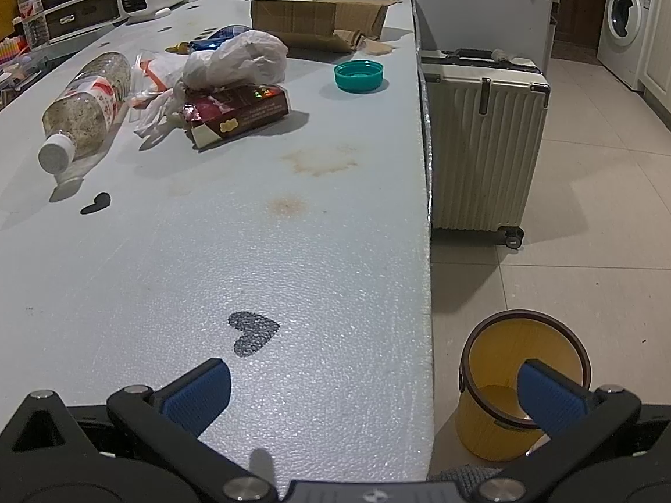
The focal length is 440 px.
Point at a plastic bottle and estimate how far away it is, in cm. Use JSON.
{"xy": [81, 110], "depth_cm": 31.0}
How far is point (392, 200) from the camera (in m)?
0.274
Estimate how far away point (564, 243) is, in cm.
131.5
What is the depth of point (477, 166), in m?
1.117
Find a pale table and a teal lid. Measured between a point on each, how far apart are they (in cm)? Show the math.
Pale table: pixel (153, 279), depth: about 23.0 cm
Teal lid: pixel (358, 76), depth: about 38.9 cm
Gap across the image: about 21.9 cm
Depth gap = 38.9 - 23.0 = 15.9 cm
Straight-line distance = sqrt(gap across the image^2 + depth gap^2) = sqrt(21.9^2 + 15.9^2) = 27.1 cm
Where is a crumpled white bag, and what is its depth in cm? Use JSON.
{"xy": [238, 59], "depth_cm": 31.6}
